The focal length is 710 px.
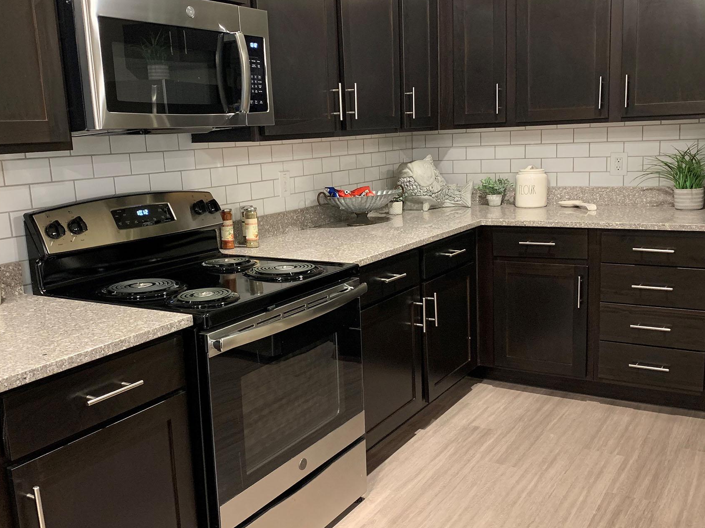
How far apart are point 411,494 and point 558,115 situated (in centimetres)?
212

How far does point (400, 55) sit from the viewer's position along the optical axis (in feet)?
11.8

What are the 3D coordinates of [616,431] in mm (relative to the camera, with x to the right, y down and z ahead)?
(1168, 745, 3238)

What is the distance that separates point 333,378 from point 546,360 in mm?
1639

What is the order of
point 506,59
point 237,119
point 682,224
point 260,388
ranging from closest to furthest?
point 260,388, point 237,119, point 682,224, point 506,59

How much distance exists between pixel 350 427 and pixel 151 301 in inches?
35.1

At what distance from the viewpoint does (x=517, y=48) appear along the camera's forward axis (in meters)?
3.80

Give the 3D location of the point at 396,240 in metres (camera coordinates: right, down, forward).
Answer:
(0.18, -0.10, 3.01)

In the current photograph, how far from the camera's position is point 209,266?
8.33ft

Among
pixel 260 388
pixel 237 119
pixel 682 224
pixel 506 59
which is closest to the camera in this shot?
pixel 260 388

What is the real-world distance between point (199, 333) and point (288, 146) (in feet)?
5.59

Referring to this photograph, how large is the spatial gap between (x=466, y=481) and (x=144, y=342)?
1579 mm

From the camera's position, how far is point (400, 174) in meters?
4.24

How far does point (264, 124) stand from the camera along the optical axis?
2612 mm

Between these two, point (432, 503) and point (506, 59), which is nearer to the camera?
point (432, 503)

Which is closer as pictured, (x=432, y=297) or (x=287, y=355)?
(x=287, y=355)

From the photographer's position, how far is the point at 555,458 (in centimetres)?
299

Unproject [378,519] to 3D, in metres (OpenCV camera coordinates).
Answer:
(0.09, 0.91, 2.56)

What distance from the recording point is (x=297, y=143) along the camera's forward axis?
11.3ft

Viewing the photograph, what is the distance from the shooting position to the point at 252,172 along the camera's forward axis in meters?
3.19

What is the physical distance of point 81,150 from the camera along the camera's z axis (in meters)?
2.37

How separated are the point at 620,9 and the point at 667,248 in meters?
1.19

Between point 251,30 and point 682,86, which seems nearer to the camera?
point 251,30
